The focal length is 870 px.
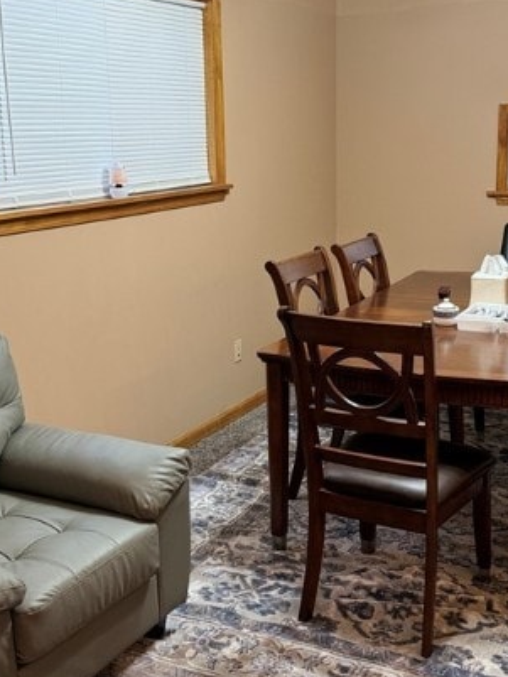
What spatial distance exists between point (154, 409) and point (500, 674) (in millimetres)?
2065

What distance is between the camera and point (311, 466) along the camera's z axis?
2598 mm

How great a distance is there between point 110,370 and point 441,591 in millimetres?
1654

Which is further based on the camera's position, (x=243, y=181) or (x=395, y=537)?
(x=243, y=181)

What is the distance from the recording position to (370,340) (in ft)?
7.52

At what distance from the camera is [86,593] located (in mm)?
2205

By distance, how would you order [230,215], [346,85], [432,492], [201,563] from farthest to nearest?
[346,85] → [230,215] → [201,563] → [432,492]

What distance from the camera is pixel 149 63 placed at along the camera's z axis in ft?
12.6

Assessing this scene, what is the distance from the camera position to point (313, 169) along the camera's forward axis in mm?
5173

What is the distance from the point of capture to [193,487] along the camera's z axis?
373 cm

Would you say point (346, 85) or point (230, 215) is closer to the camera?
point (230, 215)

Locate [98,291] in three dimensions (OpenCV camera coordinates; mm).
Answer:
(-633, -197, 3596)

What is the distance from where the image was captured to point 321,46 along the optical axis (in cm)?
512

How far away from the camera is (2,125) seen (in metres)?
3.12

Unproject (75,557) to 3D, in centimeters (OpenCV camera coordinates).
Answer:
(-45, 55, 224)

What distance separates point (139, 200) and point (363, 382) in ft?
4.90

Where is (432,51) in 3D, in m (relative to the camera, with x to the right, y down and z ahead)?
(1.06, -1.70, 5.00)

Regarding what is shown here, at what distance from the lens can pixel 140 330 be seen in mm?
3863

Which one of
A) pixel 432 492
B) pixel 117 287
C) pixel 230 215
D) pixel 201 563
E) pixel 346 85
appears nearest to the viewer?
pixel 432 492

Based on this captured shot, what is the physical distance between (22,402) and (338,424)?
1.18m

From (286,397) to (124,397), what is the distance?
1003mm

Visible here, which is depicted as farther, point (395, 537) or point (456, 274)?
point (456, 274)

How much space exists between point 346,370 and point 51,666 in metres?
1.21
